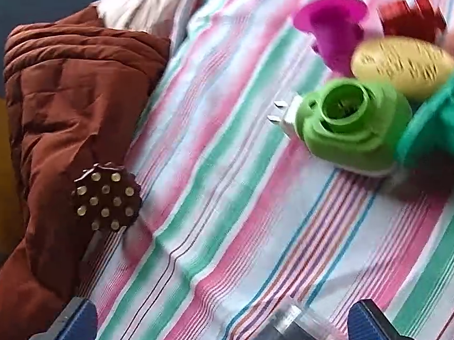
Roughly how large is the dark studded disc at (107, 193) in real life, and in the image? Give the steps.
Actual size ~ 5.9 cm
Edges: (107, 164), (107, 231)
Apparent size = 231 - 164 = 67 px
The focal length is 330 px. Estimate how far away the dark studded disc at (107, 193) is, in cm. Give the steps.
Depth = focal length * actual size / apparent size = 330 * 5.9 / 67 = 29.1 cm
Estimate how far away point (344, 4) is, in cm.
17.4
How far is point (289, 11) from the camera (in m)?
0.257
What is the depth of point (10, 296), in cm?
29.7
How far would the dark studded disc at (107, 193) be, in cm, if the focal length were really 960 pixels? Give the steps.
Depth = focal length * actual size / apparent size = 960 * 5.9 / 67 = 84.5 cm
